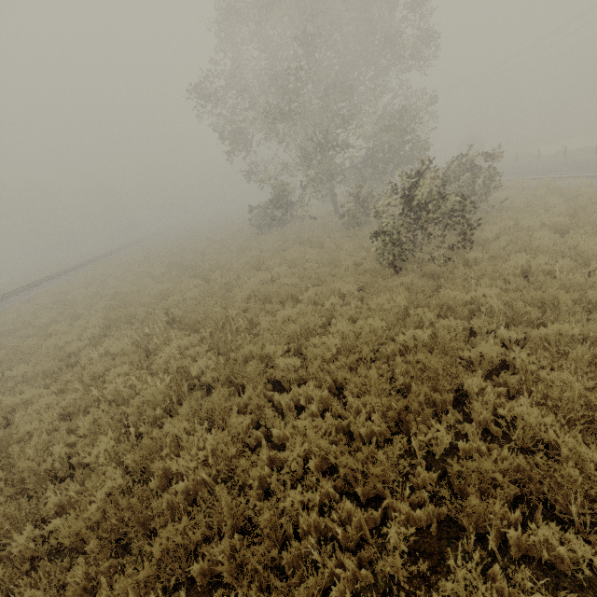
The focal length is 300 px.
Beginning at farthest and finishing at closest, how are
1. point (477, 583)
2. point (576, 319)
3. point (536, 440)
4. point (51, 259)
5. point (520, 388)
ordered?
point (51, 259)
point (576, 319)
point (520, 388)
point (536, 440)
point (477, 583)

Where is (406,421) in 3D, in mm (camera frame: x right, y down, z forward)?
(1557, 1772, 4312)

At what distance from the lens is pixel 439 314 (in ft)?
22.8

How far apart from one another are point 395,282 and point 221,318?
5152 millimetres

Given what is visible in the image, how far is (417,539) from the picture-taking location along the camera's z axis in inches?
126

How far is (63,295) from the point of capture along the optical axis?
19.0 metres

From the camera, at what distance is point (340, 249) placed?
1346 cm

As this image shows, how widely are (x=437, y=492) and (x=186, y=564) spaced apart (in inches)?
118

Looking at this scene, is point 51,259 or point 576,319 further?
point 51,259

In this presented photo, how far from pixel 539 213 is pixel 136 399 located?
14.8 m

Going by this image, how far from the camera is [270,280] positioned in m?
13.0

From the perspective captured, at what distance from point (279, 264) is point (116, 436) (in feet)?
31.9

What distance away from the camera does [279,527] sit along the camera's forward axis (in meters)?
3.32

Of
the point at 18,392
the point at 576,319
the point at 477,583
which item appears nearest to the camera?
the point at 477,583

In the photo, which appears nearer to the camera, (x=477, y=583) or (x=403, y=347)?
(x=477, y=583)

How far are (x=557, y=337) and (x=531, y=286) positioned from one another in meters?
2.17

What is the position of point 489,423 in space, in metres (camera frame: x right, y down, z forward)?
(2.64, 1.73, 4.12)

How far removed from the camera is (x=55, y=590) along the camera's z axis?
3.25 metres

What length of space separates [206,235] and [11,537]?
2927cm

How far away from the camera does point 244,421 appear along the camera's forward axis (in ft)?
16.3

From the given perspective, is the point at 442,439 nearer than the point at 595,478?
No

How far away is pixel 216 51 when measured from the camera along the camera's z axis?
1966 centimetres
